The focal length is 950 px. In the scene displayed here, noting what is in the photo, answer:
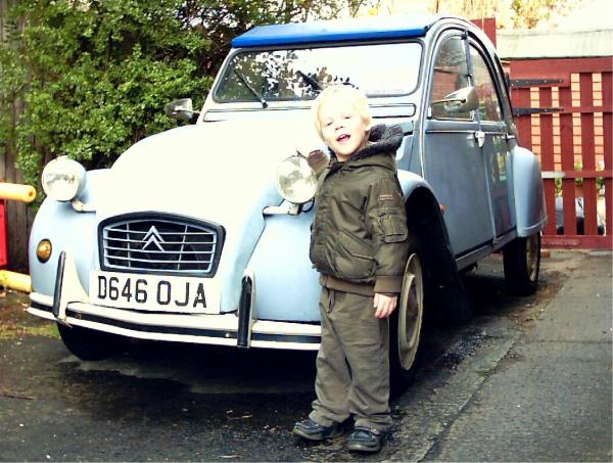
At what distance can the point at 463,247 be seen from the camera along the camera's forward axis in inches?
222

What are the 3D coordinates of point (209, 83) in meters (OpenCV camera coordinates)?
(-0.76, -1.17, 7.45)

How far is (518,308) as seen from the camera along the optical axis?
22.5 ft

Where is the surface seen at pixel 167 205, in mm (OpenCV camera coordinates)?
(-644, -118, 4371)

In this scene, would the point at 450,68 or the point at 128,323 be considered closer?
the point at 128,323

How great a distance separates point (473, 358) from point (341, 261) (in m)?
1.84

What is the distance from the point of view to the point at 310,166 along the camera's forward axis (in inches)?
164

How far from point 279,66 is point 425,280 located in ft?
5.94

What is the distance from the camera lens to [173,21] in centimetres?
723

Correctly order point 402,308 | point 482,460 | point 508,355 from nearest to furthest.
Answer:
point 482,460
point 402,308
point 508,355

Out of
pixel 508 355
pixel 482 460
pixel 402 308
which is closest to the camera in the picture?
pixel 482 460

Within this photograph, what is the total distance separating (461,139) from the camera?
5.93 m

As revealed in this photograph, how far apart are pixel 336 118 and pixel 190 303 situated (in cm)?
107

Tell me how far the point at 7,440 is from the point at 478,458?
1.97m

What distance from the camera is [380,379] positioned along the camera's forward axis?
391 cm

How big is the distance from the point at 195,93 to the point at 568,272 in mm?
3596

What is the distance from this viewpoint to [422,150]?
5266mm

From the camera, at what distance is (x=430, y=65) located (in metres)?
5.67

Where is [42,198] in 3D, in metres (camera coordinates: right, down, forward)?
(-2.08, -0.26, 7.47)

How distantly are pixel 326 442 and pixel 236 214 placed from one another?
1.09 m

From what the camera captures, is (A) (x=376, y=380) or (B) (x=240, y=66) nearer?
(A) (x=376, y=380)

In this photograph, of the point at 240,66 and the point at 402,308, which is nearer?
the point at 402,308

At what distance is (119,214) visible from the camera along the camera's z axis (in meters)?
4.48
